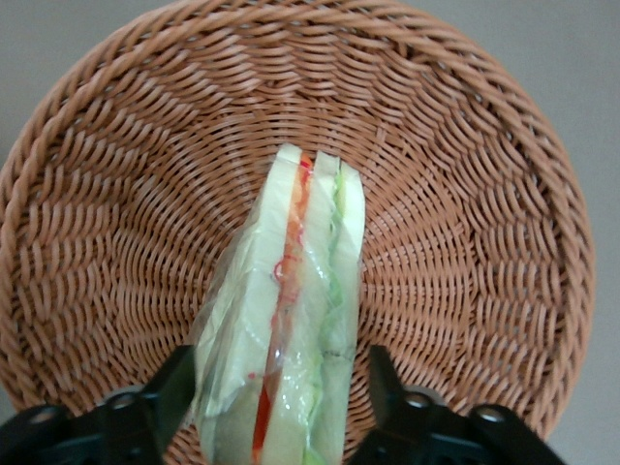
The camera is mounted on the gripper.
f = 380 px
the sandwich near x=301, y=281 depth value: 14.3 cm
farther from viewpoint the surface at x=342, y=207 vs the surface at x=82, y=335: the surface at x=82, y=335
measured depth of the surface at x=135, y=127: 19.4 cm
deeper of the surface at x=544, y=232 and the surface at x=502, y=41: the surface at x=502, y=41
